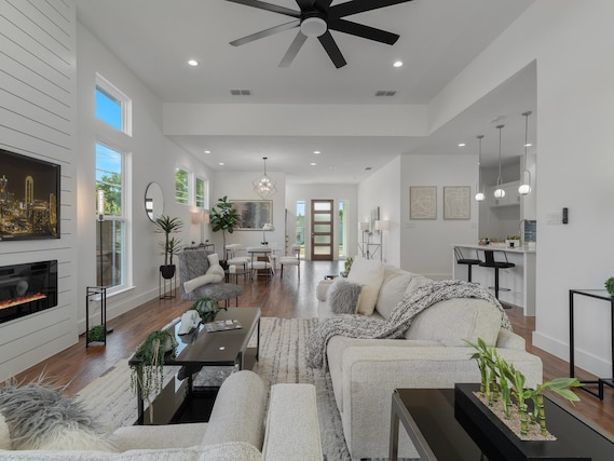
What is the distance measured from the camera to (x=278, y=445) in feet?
2.37

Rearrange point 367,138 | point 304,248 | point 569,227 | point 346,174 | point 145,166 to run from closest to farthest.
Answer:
point 569,227 → point 145,166 → point 367,138 → point 346,174 → point 304,248

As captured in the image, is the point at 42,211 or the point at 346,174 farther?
the point at 346,174

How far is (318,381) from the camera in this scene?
2.45 metres

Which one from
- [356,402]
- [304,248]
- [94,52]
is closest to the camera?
[356,402]

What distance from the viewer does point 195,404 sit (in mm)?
1946

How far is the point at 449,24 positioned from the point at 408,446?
410cm

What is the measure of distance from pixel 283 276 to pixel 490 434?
697 cm

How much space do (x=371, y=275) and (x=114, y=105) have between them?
4.24 metres

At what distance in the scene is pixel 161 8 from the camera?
3.29 meters

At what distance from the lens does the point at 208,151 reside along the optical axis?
7126mm

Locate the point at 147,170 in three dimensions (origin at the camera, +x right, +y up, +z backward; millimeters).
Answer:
(-2636, 996, -5190)

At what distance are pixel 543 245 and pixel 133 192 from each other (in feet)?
17.2

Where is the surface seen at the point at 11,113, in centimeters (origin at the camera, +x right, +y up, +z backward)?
(-236, 93, -248)

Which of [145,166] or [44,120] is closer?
[44,120]

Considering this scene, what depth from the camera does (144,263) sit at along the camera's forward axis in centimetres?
509

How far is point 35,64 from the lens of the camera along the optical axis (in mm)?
2706

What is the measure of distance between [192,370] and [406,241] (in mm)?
6334

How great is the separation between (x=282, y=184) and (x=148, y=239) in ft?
16.8

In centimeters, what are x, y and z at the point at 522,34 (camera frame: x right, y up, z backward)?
(234, 214, -352)

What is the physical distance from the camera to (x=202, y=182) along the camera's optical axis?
875 cm

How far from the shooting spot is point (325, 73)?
4.73 m

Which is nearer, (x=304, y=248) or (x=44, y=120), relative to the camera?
(x=44, y=120)
